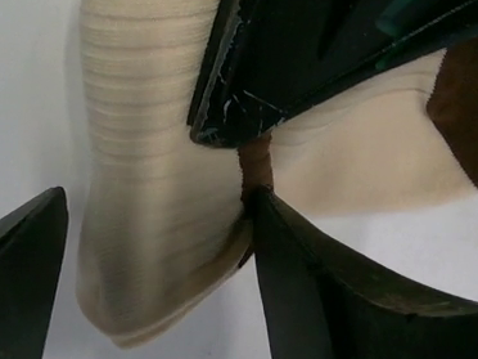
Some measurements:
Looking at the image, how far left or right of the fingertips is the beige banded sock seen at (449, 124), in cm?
9.6 right
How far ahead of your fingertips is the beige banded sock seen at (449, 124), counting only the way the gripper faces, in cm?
2.9
